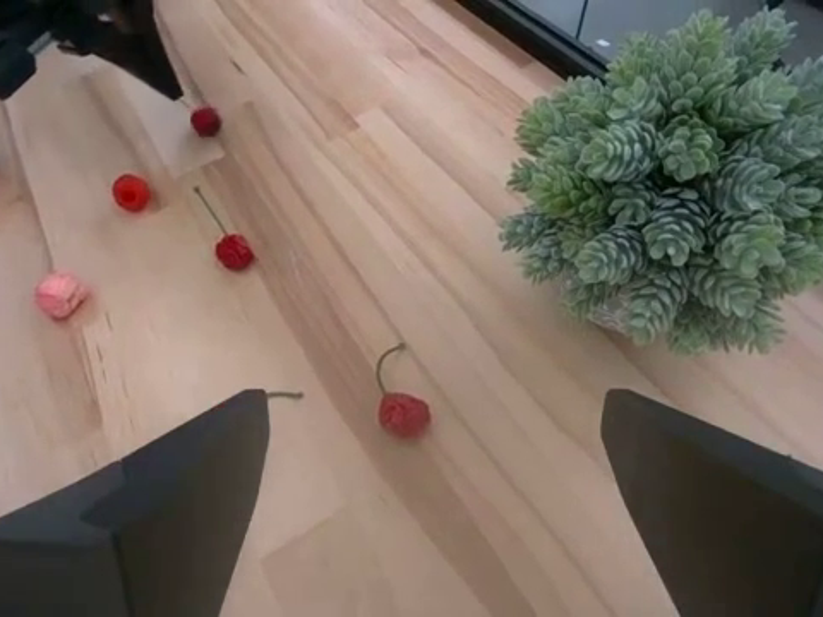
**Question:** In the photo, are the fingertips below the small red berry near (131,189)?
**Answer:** Yes.

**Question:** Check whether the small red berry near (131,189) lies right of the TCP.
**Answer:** No.

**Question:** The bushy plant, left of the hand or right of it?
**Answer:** Right.

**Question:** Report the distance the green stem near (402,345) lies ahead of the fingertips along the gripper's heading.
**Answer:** 185 millimetres.

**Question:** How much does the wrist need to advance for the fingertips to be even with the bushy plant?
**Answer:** 103 millimetres.

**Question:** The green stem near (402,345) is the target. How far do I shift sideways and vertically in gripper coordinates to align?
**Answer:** 6 millimetres left and 69 millimetres down.

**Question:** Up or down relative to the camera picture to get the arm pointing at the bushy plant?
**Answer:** Up.

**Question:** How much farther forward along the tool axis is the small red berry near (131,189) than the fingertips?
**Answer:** 279 millimetres.

